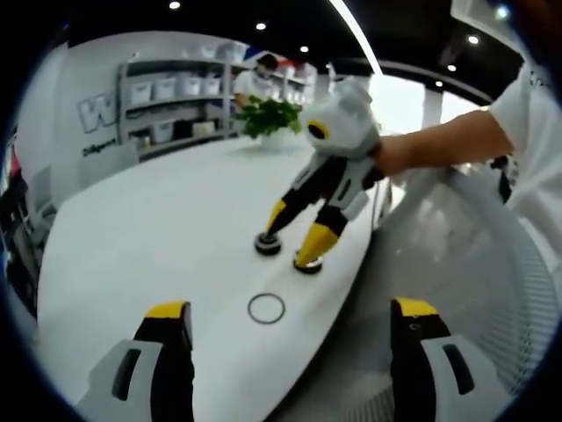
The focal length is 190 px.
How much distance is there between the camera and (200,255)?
27.8cm

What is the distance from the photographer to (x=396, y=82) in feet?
11.192

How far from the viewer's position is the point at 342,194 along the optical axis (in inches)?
7.16

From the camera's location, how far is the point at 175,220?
36.0 centimetres

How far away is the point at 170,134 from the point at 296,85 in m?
2.977

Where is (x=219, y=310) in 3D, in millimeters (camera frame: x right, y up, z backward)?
(-82, -117, -197)

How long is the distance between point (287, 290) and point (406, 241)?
0.659 feet

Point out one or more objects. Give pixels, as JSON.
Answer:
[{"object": "wheel", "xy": [308, 263]}, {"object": "ring", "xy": [266, 309]}]

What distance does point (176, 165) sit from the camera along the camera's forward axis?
74.5 centimetres

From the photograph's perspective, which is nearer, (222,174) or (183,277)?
(183,277)

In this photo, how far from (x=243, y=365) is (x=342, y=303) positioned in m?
0.143

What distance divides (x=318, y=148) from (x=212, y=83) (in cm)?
250.9

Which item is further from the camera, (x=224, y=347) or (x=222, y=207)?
(x=222, y=207)

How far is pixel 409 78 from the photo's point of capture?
3.135 m

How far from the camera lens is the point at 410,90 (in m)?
3.309

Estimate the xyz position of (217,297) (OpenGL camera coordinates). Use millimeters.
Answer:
(-90, -106, -214)

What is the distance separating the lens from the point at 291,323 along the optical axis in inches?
7.48

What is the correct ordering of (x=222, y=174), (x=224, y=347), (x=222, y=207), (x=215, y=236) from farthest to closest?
1. (x=222, y=174)
2. (x=222, y=207)
3. (x=215, y=236)
4. (x=224, y=347)
